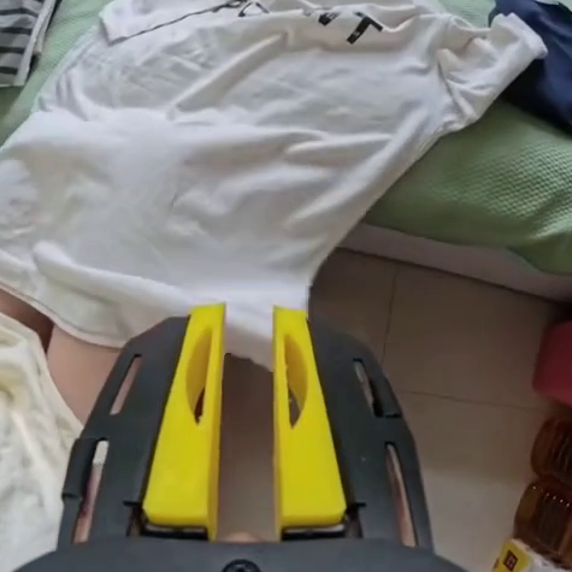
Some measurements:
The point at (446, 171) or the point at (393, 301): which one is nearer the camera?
The point at (446, 171)
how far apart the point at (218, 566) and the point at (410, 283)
77.2 centimetres
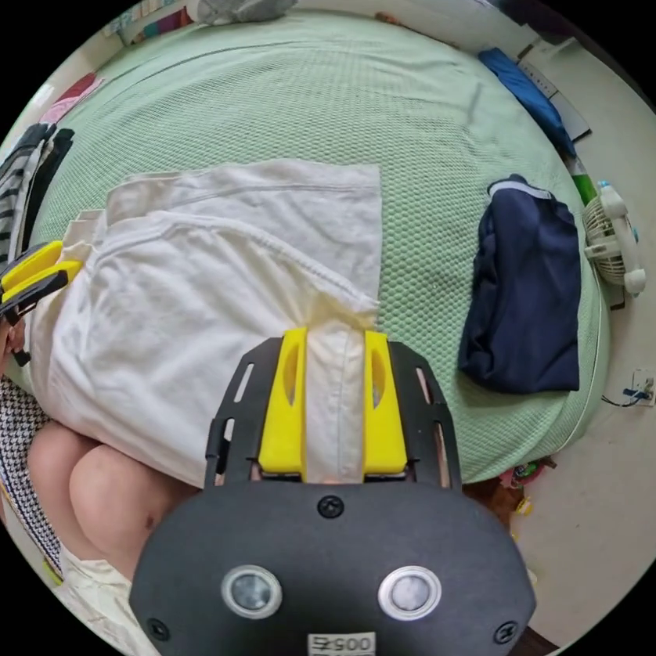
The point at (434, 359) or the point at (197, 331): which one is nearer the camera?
The point at (197, 331)
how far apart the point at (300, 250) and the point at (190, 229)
9.2 centimetres
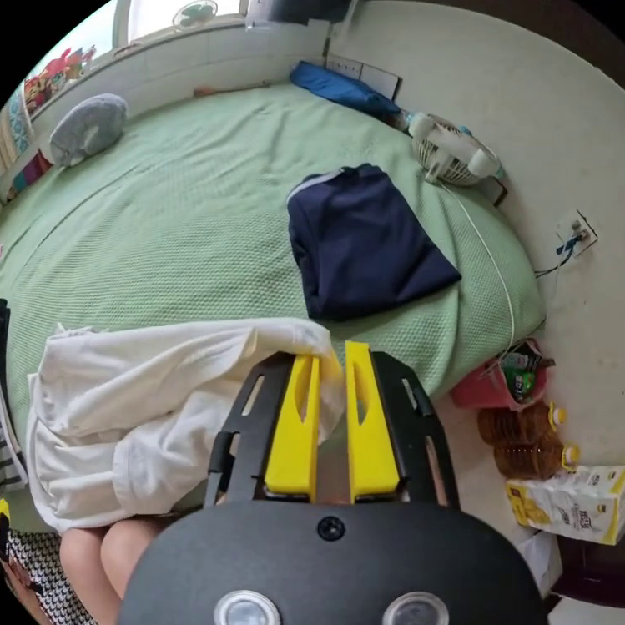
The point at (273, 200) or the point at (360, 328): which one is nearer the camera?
The point at (360, 328)
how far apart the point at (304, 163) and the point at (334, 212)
22.3 centimetres
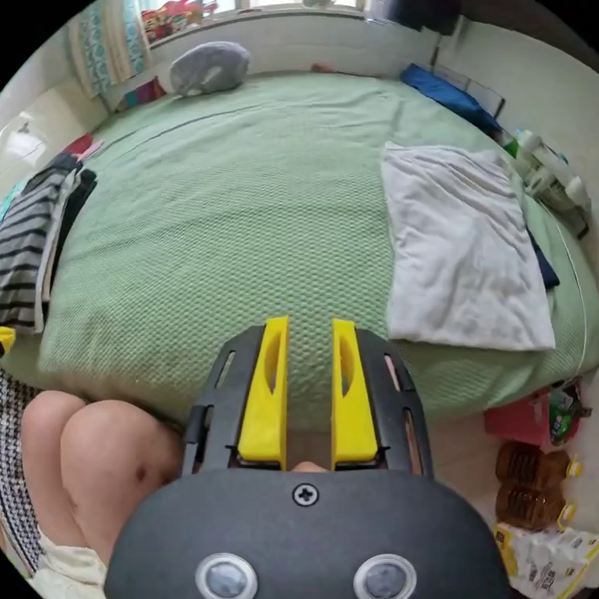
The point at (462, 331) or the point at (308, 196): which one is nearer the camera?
The point at (462, 331)
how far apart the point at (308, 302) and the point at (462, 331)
16.8 centimetres
